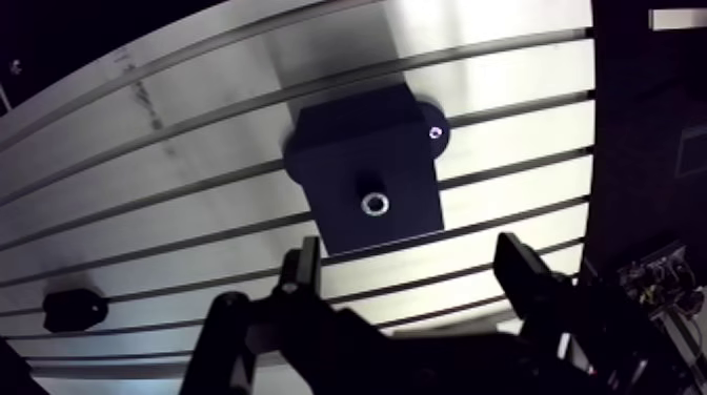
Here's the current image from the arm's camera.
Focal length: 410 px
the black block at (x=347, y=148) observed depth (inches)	8.3
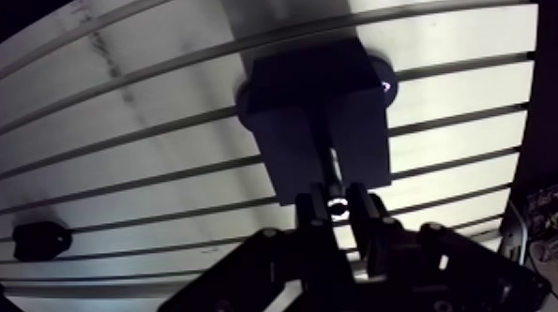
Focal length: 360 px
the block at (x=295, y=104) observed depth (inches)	7.6
